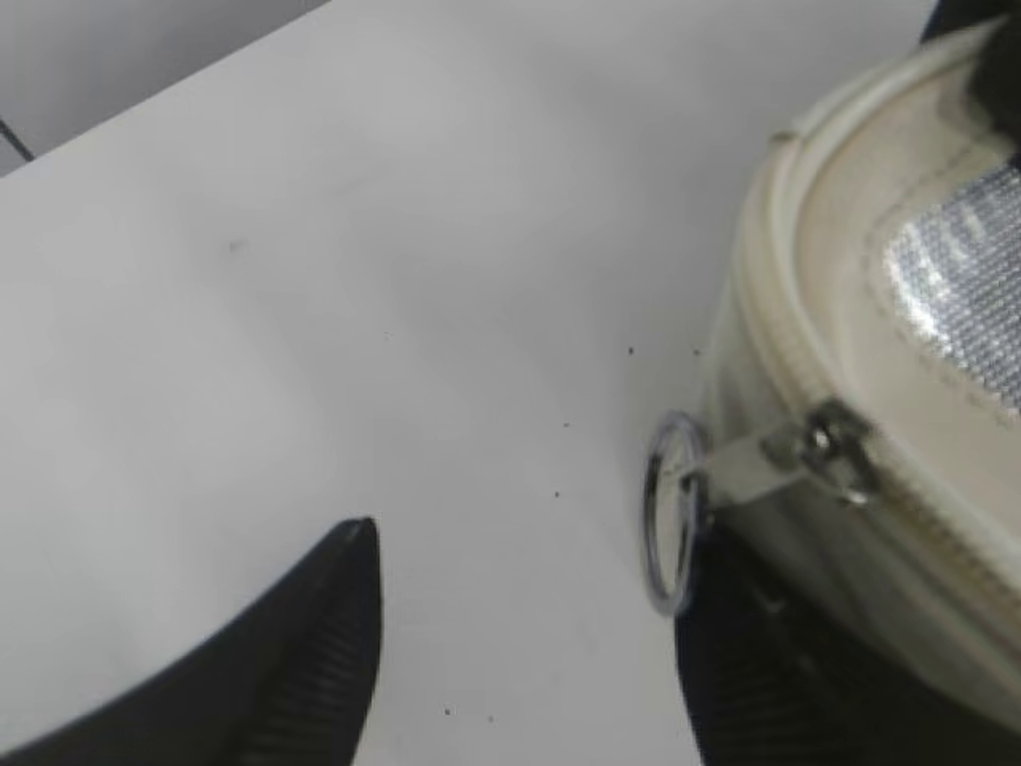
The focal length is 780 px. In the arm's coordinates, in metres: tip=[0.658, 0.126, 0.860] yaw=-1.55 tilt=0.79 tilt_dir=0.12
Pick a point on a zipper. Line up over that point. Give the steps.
Zipper: at (911, 521)
Spot straight below the gripper: (561, 643)
Offset right in the picture ≈ 0.044 m
Offset up in the picture ≈ 0.002 m
Picture right, in the arm's axes = (cos(yaw), sin(yaw)) = (cos(-1.55), sin(-1.55)) = (0.021, -1.000)
Picture up, in the arm's axes = (-sin(yaw), cos(yaw)) = (1.000, 0.021)
Move = offset right × picture right + offset up × picture up = 0.044 × (0.021, -1.000) + 0.002 × (1.000, 0.021) = (0.003, -0.044) m
Target = tip + move = (0.658, 0.126) + (0.003, -0.044) = (0.661, 0.082) m
Length of the move = √(0.003² + (-0.044)²) = 0.044 m
Lined up to begin with (within 0.02 m)? 0.044 ≥ 0.02, so no
